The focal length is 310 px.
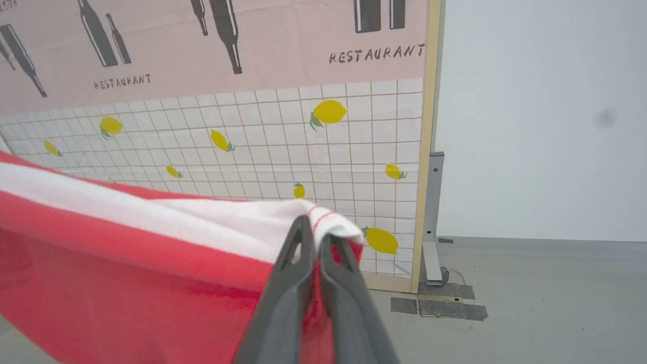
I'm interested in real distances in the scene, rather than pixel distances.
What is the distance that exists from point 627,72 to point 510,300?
0.588 meters

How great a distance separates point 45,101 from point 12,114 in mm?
171

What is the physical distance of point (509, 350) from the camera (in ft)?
2.390

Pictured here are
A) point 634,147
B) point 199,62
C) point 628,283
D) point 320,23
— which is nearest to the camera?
point 320,23

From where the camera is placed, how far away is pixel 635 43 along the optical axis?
62.8cm

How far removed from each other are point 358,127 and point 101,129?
0.677 metres

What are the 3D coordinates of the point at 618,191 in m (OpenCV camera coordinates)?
(0.735, 0.023, 0.787)

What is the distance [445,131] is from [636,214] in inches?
21.36

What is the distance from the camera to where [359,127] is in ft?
2.150

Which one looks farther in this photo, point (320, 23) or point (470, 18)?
point (470, 18)

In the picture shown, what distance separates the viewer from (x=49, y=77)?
2.413 ft

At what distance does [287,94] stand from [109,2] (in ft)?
1.353

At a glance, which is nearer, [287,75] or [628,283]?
[287,75]

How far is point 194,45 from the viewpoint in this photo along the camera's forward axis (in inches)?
24.80

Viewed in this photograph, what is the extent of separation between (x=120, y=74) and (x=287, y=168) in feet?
1.459

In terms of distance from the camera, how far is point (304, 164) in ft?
2.394

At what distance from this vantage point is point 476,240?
0.952m

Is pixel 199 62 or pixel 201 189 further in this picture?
pixel 201 189

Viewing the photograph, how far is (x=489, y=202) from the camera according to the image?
87.6 centimetres

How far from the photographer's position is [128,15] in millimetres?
619

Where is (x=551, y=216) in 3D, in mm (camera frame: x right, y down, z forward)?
(618, 93, 859)

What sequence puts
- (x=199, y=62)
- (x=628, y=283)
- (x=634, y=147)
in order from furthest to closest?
(x=628, y=283), (x=634, y=147), (x=199, y=62)

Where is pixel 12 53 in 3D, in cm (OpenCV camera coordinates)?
(-78.4, -32.7, 71.7)
